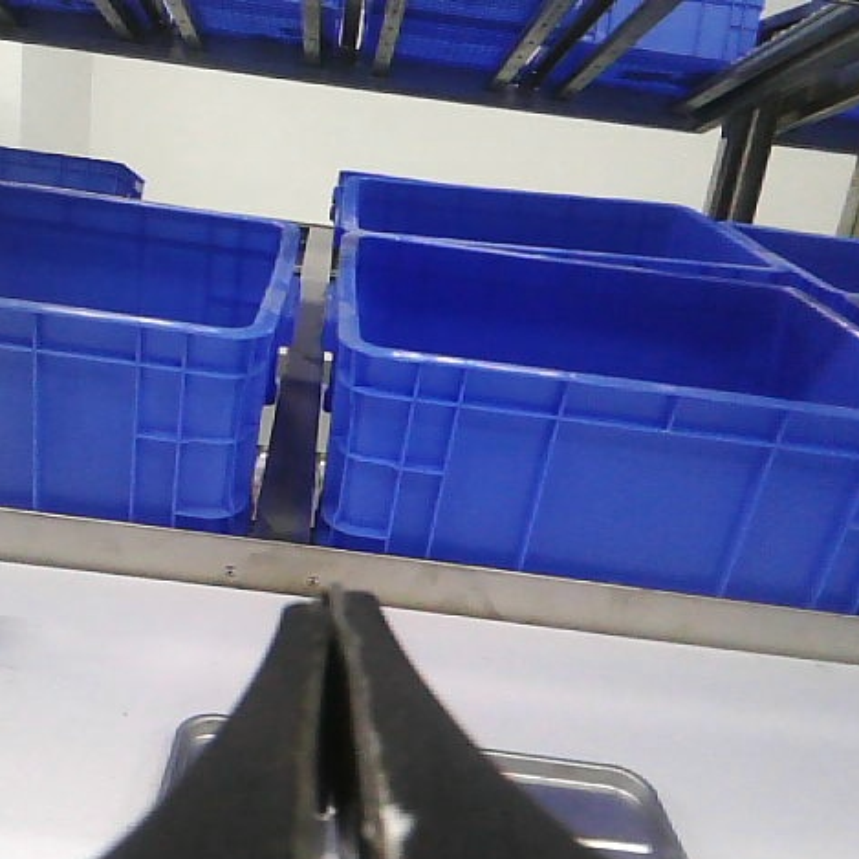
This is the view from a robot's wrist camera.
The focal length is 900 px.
Need to align with the tray at (607, 804): what's my horizontal and vertical correction? A rough figure will do. Write numbers in words.
Answer:
Right: fourteen centimetres, then down: twenty-six centimetres
How far is it, along the gripper's heading, from the fingertips to the tray at (607, 804)? A rough figure will do. Write numbers in words.
Answer:
Twenty-five centimetres
